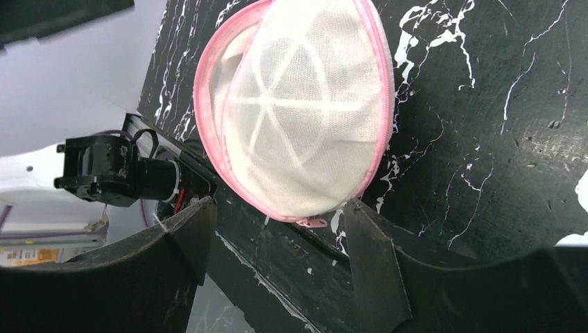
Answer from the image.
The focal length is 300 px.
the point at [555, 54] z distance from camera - 18.1 cm
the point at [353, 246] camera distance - 12.6 cm
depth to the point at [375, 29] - 14.4 cm
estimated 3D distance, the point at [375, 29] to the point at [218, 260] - 32.5 cm
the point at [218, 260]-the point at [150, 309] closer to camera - The point at [150, 309]
